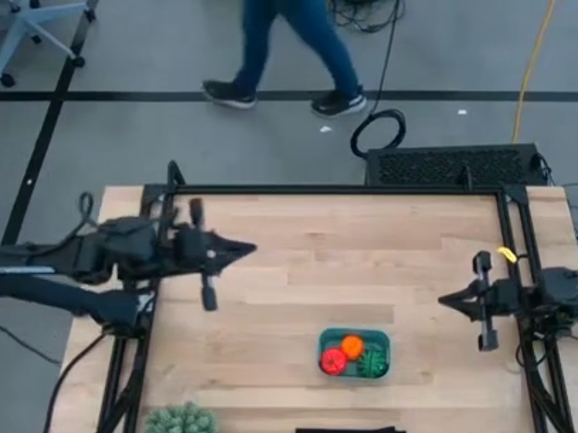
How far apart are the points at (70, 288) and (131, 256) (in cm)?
32.6
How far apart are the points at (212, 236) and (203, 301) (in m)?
0.107
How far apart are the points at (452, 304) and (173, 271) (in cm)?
48.9
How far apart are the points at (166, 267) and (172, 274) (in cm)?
2.4
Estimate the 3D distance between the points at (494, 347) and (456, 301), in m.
0.102
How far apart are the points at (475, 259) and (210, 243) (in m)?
0.503
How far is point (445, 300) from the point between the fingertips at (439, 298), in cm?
1.1
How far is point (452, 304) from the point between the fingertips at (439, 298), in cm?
2.5
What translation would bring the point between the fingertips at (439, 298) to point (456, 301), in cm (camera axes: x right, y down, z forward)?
2.8, 0.4, -1.1
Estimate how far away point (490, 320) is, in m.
0.812
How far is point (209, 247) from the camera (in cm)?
72.9
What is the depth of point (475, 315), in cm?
82.8
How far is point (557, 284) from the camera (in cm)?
74.6
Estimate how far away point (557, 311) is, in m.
0.899
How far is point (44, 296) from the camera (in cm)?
81.8
